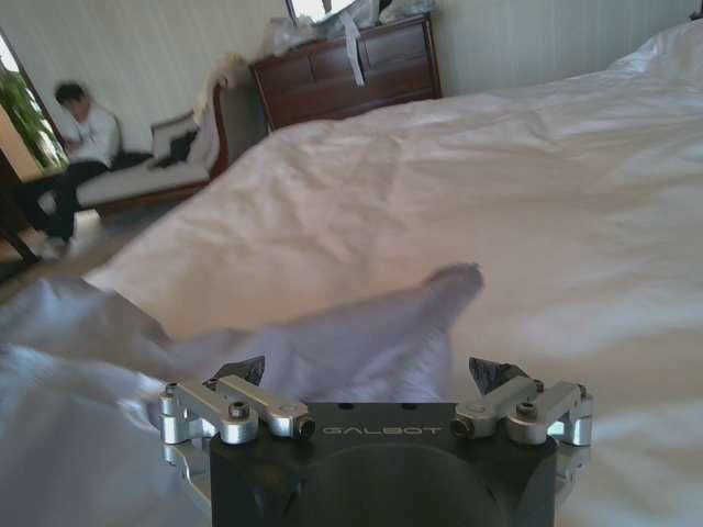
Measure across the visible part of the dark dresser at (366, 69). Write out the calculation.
True size ≈ 115.9 cm
Endpoints: (259, 93), (435, 55)
Size in pixels = √((435 − 259)² + (93 − 55)²) = 180 px
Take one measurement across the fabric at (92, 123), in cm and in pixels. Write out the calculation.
True size ≈ 49.2 cm
Endpoints: (88, 160), (95, 103)
Size in pixels = √((95 − 88)² + (160 − 103)²) = 57 px
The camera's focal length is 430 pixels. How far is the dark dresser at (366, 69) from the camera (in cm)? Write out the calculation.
Depth = focal length × true size ÷ size in pixels = 430 × 115.9 ÷ 180 = 276.9 cm
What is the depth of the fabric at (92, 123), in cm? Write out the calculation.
Depth = focal length × true size ÷ size in pixels = 430 × 49.2 ÷ 57 = 371.2 cm
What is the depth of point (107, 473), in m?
0.270
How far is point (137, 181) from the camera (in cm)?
311.6
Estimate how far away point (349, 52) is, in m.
2.592
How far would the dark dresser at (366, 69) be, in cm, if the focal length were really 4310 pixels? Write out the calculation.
Depth = focal length × true size ÷ size in pixels = 4310 × 115.9 ÷ 180 = 2775.2 cm
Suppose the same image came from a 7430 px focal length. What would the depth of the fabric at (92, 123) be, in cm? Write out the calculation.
Depth = focal length × true size ÷ size in pixels = 7430 × 49.2 ÷ 57 = 6413.3 cm
